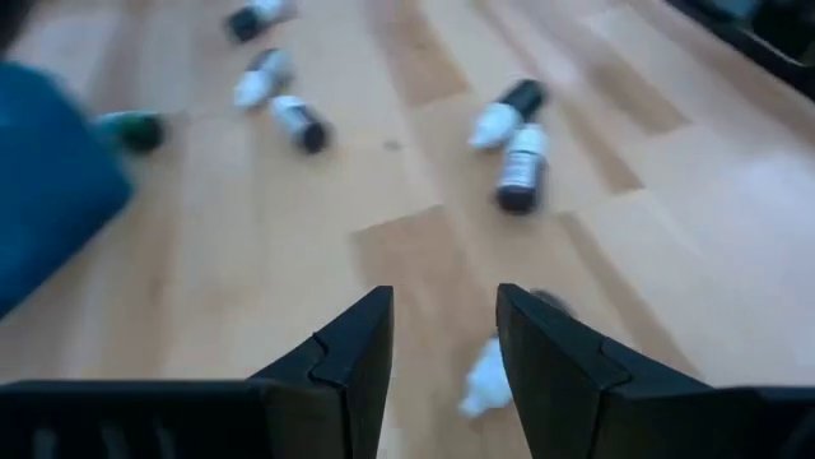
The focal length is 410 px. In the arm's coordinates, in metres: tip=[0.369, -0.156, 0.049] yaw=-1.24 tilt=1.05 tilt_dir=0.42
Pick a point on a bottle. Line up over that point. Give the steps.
Bottle: pixel (490, 378)
Spot straight below the gripper: (459, 376)
Offset right in the picture: about 0.011 m
Offset up in the picture: about -0.006 m
Picture right, in the arm's axes = (cos(yaw), sin(yaw)) = (cos(-1.24), sin(-1.24)) = (0.325, -0.946)
Picture up, in the arm's axes = (-sin(yaw), cos(yaw)) = (0.946, 0.325)
Move = offset right * picture right + offset up * picture up = 0.011 * (0.325, -0.946) + (-0.006) * (0.946, 0.325) = (-0.002, -0.012) m
New position = tip + move = (0.369, -0.156) + (-0.002, -0.012) = (0.367, -0.168) m
Length of the move = sqrt((-0.002)^2 + (-0.012)^2) = 0.012 m
Lined up before moving (within 0.02 m)? 0.012 < 0.02, so yes
